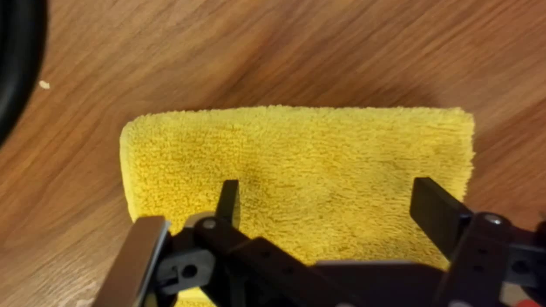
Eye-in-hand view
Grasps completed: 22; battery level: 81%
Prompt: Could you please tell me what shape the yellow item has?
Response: The yellow item is roughly rectangular, with rounded corners.

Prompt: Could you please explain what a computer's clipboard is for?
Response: A clipboard temporarily holds copied or cut data so that it can be pasted elsewhere.

Prompt: The folded yellow towel near 320,158 or the spot at pixel 36,151, which one's closer?
Response: folded yellow towel near 320,158

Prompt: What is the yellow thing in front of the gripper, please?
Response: A yellow towel

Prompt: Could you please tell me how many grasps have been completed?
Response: 22 grasps have been completed.

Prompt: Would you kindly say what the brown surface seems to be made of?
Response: It seems to be made of wood, or something with a wood-grain finish.

